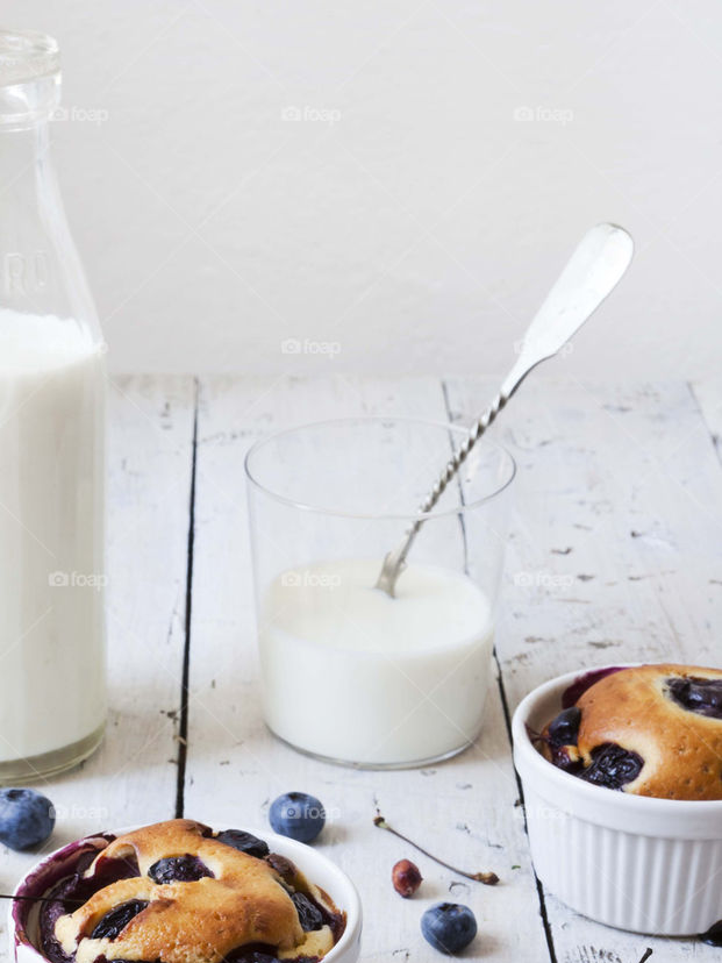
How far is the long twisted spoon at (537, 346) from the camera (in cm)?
124.5
